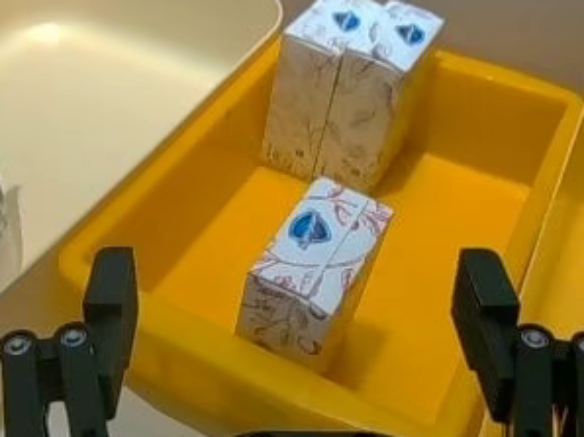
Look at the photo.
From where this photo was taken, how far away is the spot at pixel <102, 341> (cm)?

approximately 15.5 centimetres

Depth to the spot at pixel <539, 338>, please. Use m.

approximately 0.157 metres

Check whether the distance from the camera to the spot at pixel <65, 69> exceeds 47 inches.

no

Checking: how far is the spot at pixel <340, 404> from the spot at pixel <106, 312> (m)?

approximately 0.149 metres

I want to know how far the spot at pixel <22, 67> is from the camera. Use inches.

approximately 21.6 inches

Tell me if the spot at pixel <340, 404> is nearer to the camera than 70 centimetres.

yes

